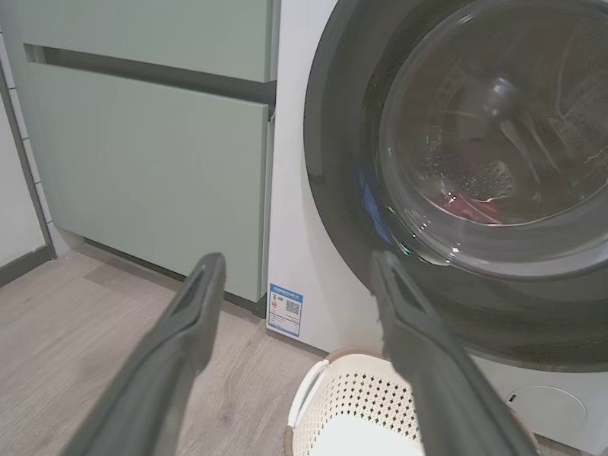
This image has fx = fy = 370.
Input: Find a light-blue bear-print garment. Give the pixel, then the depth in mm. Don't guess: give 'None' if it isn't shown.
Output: None
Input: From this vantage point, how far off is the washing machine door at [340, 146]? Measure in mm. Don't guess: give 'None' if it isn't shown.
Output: ~482 mm
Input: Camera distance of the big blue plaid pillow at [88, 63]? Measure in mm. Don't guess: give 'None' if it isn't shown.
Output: None
